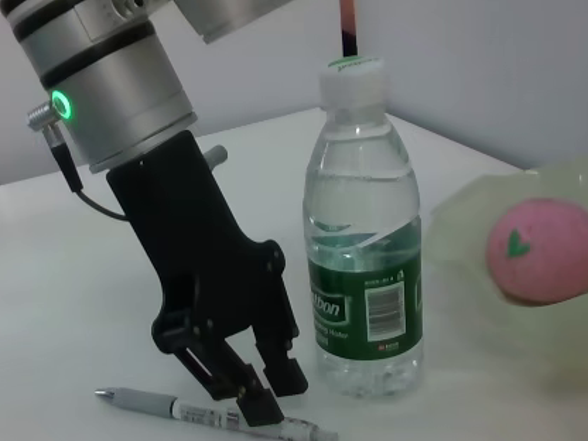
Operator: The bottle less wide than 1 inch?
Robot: No
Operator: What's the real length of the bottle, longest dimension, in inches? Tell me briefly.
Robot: Probably 7.0 inches.
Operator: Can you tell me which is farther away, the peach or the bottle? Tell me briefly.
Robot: The peach is further.
